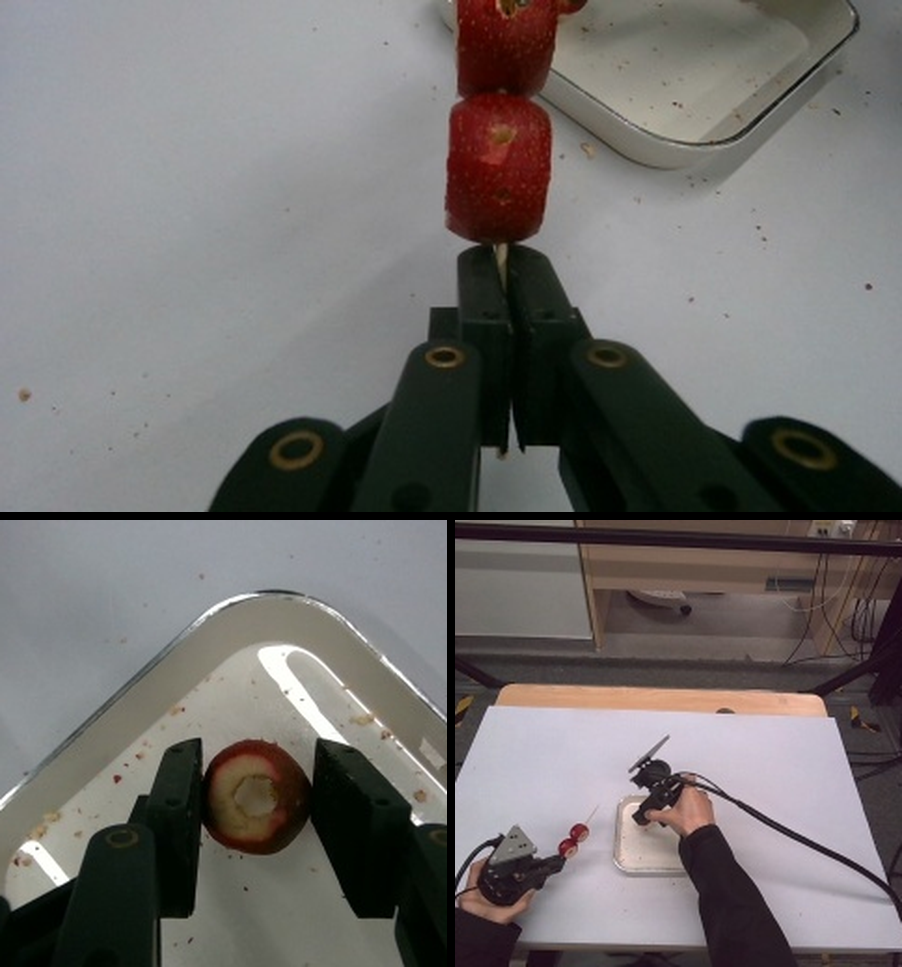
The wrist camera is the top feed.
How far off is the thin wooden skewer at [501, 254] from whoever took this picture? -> 0.094 meters
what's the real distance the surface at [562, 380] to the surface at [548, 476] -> 0.056 meters
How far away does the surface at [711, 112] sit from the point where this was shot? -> 0.184 meters
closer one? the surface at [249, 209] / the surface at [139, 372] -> the surface at [139, 372]
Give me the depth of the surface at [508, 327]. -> 0.076 meters
